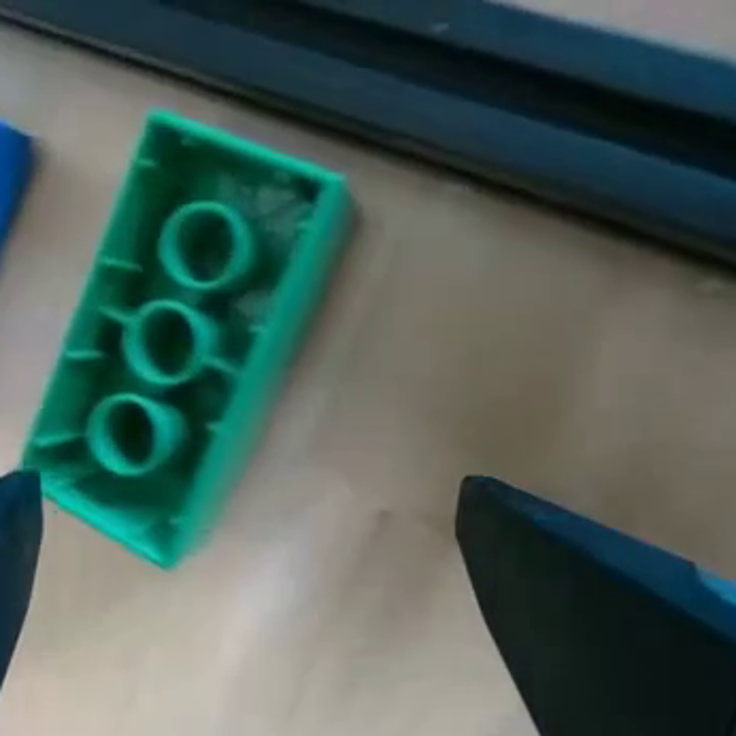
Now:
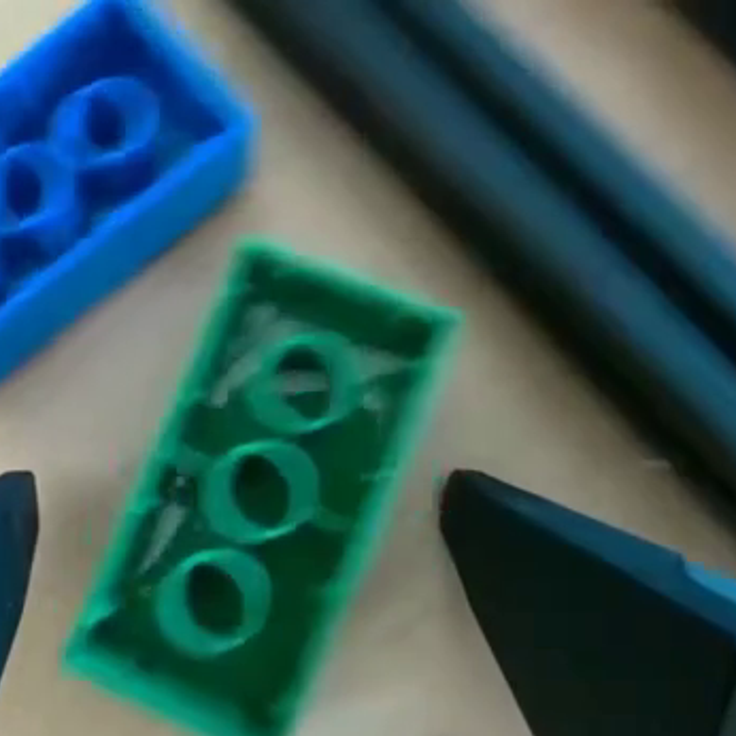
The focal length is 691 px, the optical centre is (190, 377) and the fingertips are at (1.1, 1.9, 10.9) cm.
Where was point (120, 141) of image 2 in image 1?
out of view
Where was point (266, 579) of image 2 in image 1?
[176, 415]
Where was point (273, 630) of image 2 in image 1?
[179, 458]
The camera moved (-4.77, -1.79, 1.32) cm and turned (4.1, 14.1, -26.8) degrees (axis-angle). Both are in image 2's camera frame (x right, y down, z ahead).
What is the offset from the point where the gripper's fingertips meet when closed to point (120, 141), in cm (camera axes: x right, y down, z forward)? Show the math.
Match in image 1: out of view, so can't triangulate
Depth by eye ≈ 11.1 cm
Right of the camera = (x - centre x) * depth / focal length = (120 - 190) * 11.1 / 691 = -1.1 cm
Down from the camera = (y - centre y) * depth / focal length = (141 - 377) * 11.1 / 691 = -3.8 cm
Offset = (right, down, depth) - fingertips = (-1.1, -3.8, 11.1) - (1.1, 1.9, 10.9) = (-2.2, -5.7, 0.2) cm
Would the fingertips close on that exact spot? no
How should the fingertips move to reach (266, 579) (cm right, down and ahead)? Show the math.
Match in image 1: (176, 415)
Lens distortion: small
Without the rotation = (176, 415) rotated by (-4.1, -14.1, 26.8) degrees = (-21, 414)
Parallax in x = -21 - 266 = -287 px
Pixels from centre = -21 - 190 = -211 px
Depth = (focal length * move right - pixels from centre * move ahead) / parallax = (691 * (-4.77) - (-211) * 1.32) / (-287) = (-3296.07 - (-278.52)) / (-287) = -3017.55 / (-287) = 10.5 cm
Right of the camera = (x - centre x) * depth / focal length = (266 - 190) * 10.5 / 691 = 1.2 cm
Down from the camera = (y - centre y) * depth / focal length = (579 - 377) * 10.5 / 691 = 3.1 cm
Offset = (right, down, depth) - fingertips = (1.2, 3.1, 10.5) - (1.1, 1.9, 10.9) = (0.1, 1.2, -0.4) cm
Would the fingertips close on that exact spot? maybe
